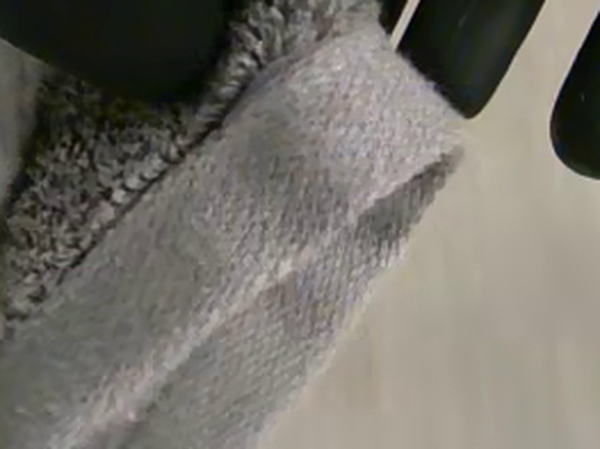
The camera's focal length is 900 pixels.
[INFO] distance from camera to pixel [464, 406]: 23.0 inches
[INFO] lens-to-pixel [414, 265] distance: 24.3 inches
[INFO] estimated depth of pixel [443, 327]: 23.7 inches
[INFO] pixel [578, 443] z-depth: 22.1 inches
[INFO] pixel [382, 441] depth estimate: 23.4 inches
